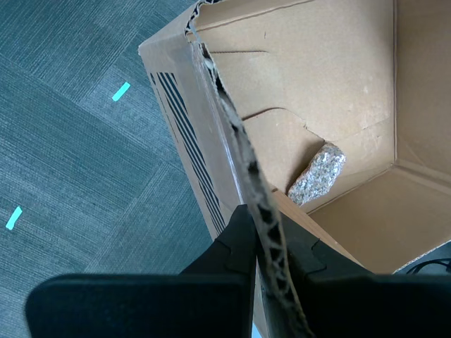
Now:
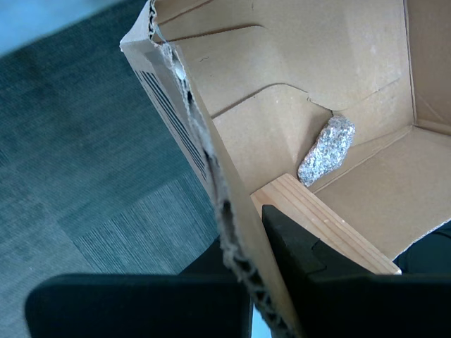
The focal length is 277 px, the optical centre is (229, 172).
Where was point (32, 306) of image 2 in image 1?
on the gripper
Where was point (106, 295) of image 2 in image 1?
on the gripper
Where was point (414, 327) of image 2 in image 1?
on the gripper
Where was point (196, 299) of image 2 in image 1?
on the gripper
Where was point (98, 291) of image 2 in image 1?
on the gripper
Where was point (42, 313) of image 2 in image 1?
on the gripper
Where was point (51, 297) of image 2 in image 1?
on the gripper
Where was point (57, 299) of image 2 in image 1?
on the gripper
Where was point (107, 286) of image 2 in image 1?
on the gripper
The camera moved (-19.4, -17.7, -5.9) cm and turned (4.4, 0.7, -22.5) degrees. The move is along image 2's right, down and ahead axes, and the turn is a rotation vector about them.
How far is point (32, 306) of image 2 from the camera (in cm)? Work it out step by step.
In image 1: it moves with the camera, so can't triangulate
Estimated depth ≈ 3.4 cm
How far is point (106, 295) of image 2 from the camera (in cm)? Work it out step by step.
In image 1: it moves with the camera, so can't triangulate
Estimated depth ≈ 3.3 cm
